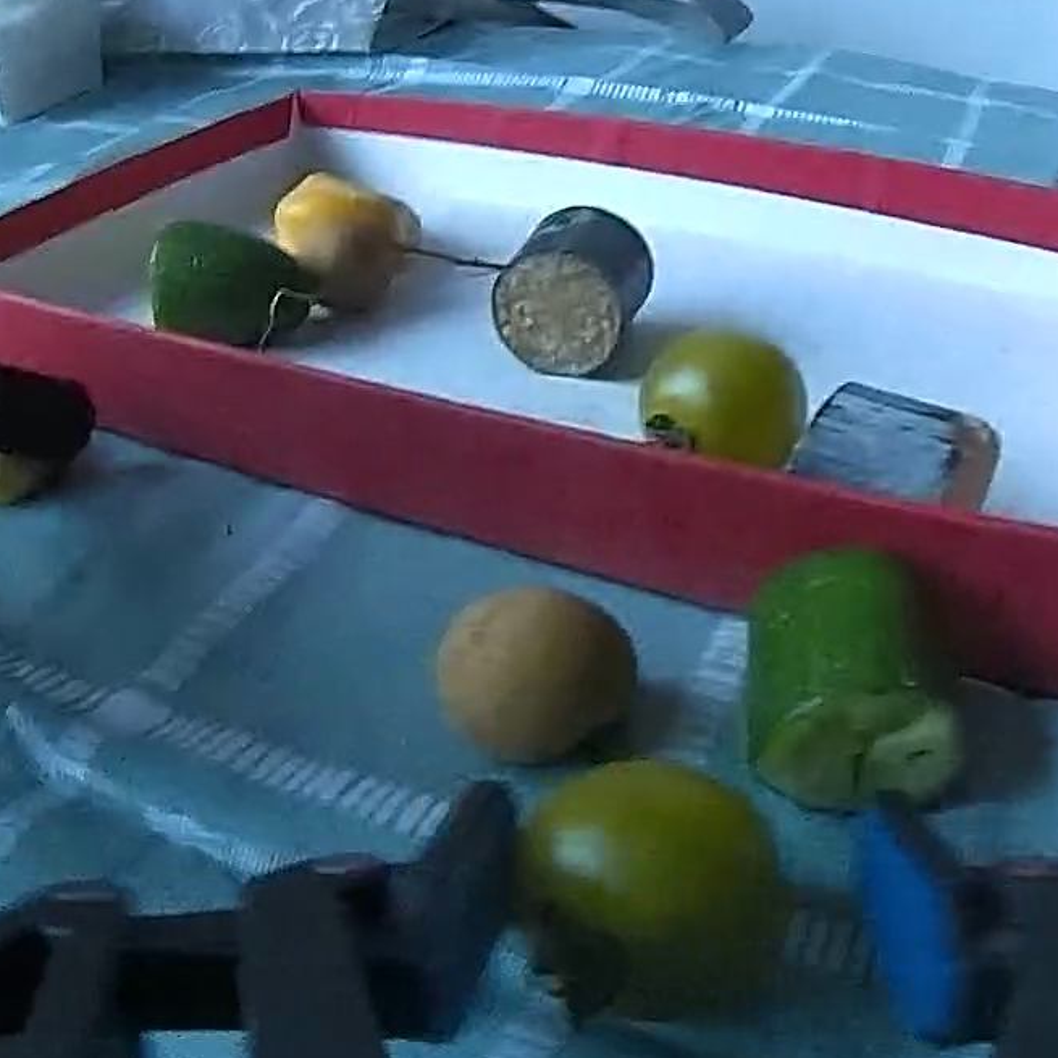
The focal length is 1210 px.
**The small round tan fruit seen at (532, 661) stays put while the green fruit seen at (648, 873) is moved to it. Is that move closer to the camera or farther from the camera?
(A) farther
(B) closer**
A

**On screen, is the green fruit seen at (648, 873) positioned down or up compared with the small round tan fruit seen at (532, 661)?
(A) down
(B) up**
A

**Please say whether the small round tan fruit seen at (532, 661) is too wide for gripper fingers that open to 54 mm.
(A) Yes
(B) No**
B

